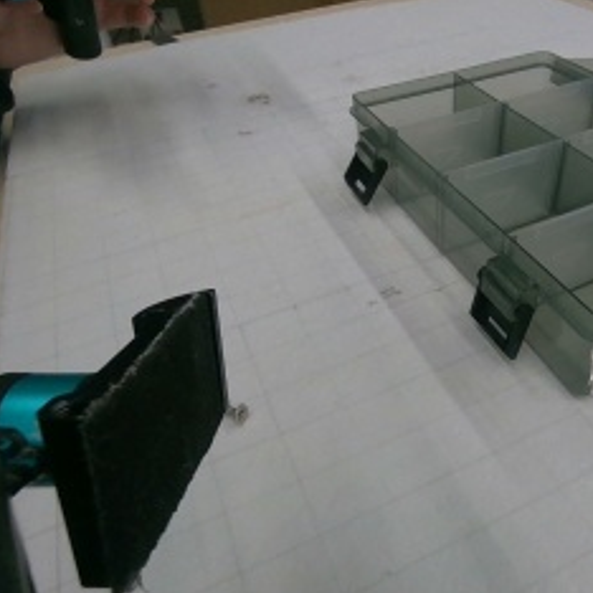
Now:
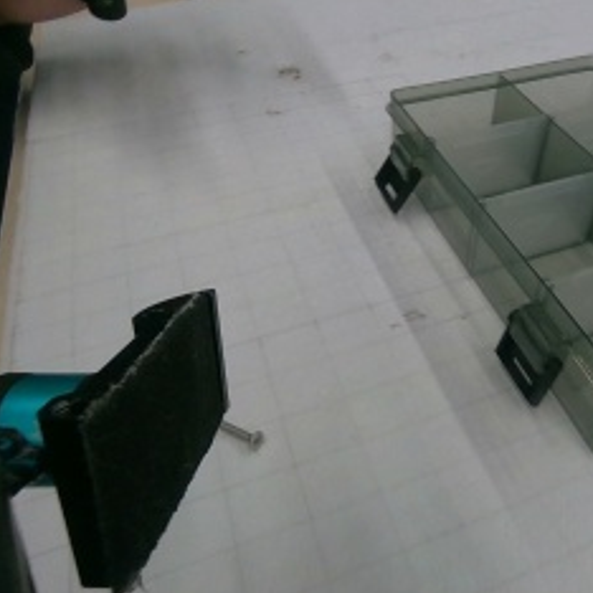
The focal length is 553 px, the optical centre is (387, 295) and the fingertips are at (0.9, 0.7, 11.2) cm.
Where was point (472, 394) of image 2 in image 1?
[451, 355]
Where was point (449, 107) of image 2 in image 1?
[411, 106]
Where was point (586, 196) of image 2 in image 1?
[545, 167]
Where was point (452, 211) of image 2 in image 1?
[421, 200]
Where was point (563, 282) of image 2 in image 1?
[526, 232]
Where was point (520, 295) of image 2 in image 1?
[487, 252]
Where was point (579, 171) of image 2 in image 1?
[534, 143]
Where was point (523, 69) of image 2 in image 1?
[477, 68]
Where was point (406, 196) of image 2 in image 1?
[375, 187]
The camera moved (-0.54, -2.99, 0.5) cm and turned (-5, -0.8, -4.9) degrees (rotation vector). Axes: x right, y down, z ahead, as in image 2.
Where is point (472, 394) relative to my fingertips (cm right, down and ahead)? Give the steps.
Same point in image 1: (451, 355)
Lens distortion: small
With the camera's turn undone = (451, 355) rotated by (5, 0.8, 4.9) degrees = (455, 312)
Shift in y = 312 - 394 = -82 px
Pixels from centre = 312 - 295 = 17 px
Depth = (focal length * move down - pixels from centre * move ahead) / shift = (553 * (-2.99) - 17 * 0.5) / (-82) = (-1653.47 - 8.5) / (-82) = -1661.97 / (-82) = 20.3 cm
Right of the camera = (x - centre x) * depth / focal length = (472 - 387) * 20.3 / 553 = 3.1 cm
Down from the camera = (y - centre y) * depth / focal length = (394 - 295) * 20.3 / 553 = 3.6 cm
Offset = (right, down, depth) - fingertips = (3.1, 3.6, 20.3) - (0.9, 0.7, 11.2) = (2.2, 2.9, 9.1) cm
Would closing now pinch that exact spot? no
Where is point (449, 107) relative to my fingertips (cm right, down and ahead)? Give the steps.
Same point in image 1: (411, 106)
Lens distortion: small
With the camera's turn undone = (411, 106) rotated by (5, 0.8, 4.9) degrees = (438, 53)
Shift in y = 53 - 107 = -54 px
Pixels from centre = 53 - 295 = -242 px
Depth = (focal length * move down - pixels from centre * move ahead) / shift = (553 * (-2.99) - (-242) * 0.5) / (-54) = (-1653.47 - (-121)) / (-54) = -1532.47 / (-54) = 28.4 cm
Right of the camera = (x - centre x) * depth / focal length = (449 - 387) * 28.4 / 553 = 3.2 cm
Down from the camera = (y - centre y) * depth / focal length = (107 - 295) * 28.4 / 553 = -9.7 cm
Offset = (right, down, depth) - fingertips = (3.2, -9.7, 28.4) - (0.9, 0.7, 11.2) = (2.3, -10.4, 17.2) cm
Would closing now pinch that exact spot? no
